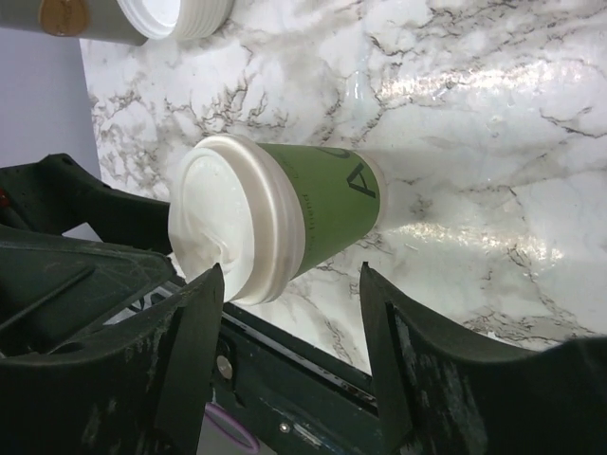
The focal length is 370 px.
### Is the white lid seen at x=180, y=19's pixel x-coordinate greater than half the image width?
no

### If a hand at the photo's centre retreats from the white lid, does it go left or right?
right

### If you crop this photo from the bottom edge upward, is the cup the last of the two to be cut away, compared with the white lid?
no

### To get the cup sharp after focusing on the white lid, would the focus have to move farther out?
no

